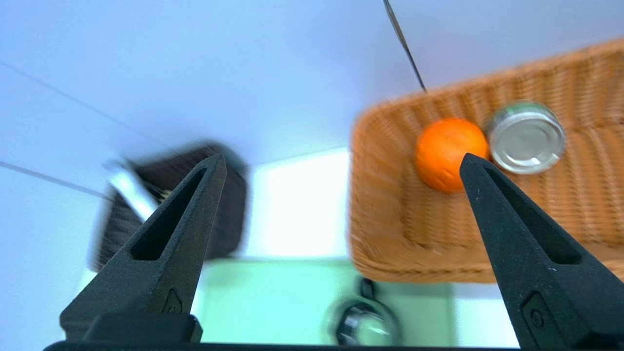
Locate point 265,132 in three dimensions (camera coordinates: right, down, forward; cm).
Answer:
(-7.0, -6.4, 45.5)

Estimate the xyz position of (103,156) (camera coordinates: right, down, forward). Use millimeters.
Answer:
(-391, -39, 580)

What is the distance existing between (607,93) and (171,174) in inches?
23.71

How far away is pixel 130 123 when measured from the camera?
46.1 centimetres

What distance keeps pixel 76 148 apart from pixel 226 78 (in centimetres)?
38.7

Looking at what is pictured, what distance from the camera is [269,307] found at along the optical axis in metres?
0.409

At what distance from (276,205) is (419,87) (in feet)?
0.833

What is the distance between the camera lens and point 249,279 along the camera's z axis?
0.442m

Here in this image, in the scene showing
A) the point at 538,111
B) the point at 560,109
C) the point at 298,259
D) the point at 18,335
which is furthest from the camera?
the point at 18,335

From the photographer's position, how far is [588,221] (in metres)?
0.280

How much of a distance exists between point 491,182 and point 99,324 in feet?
0.342

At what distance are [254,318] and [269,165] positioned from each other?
0.224m

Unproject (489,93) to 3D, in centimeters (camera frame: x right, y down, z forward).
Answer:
(17.4, -8.3, 31.2)

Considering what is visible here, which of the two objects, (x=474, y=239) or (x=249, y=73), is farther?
(x=249, y=73)

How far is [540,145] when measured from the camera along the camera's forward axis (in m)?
0.294

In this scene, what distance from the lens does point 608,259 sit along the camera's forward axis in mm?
235

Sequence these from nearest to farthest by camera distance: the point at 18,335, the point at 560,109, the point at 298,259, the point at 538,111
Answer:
the point at 538,111 < the point at 560,109 < the point at 298,259 < the point at 18,335

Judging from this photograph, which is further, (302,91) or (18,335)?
(18,335)

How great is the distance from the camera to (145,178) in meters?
0.598

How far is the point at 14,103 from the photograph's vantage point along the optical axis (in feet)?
1.417

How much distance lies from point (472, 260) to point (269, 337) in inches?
10.48

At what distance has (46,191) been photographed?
70.9cm

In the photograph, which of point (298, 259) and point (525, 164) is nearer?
point (525, 164)
